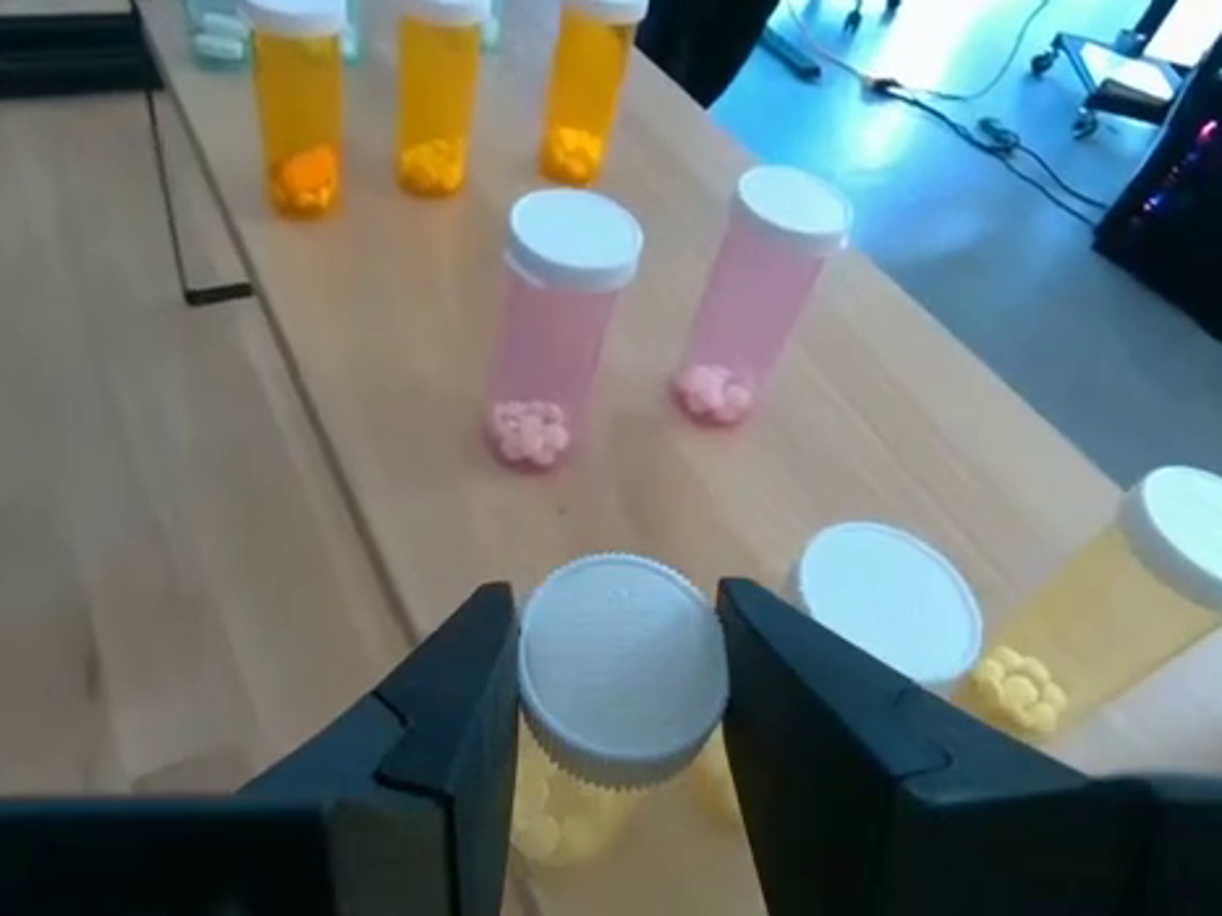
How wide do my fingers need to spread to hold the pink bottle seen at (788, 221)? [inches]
0.9
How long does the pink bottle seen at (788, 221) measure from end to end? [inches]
2.6
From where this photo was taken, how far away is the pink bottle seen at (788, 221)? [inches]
7.0
